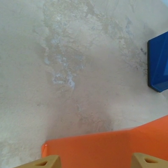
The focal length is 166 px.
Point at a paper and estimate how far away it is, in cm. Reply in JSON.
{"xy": [99, 159], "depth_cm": 15.1}
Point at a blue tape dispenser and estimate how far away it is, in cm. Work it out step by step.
Location: (164, 61)
Edges: (164, 32), (164, 90)
Apparent size = 90 − 32 = 58 px
True size ≈ 15.8 cm
Distance = focal length × true size / apparent size = 166 × 15.8 / 58 = 45.2 cm
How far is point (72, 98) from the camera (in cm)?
27.5
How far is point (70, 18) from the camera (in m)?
0.31
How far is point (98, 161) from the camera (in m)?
0.15
